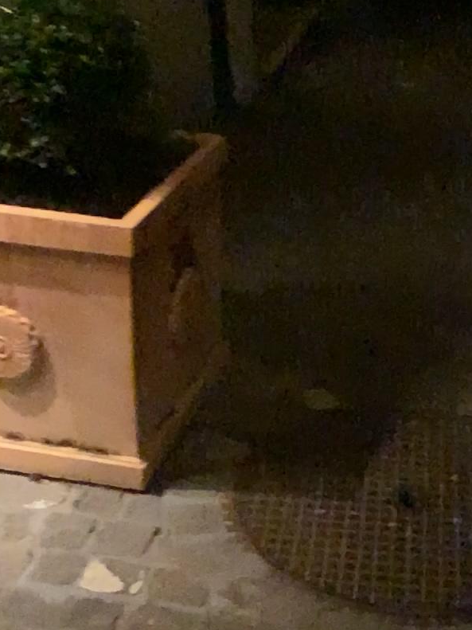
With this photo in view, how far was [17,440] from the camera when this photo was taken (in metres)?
2.49

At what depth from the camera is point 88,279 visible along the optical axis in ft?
7.71

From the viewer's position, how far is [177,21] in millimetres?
4371

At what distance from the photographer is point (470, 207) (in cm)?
393

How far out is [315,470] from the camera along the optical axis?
2551mm

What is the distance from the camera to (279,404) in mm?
2779

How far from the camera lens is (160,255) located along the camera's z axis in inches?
97.2

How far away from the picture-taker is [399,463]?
256cm

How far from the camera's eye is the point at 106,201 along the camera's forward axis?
229cm
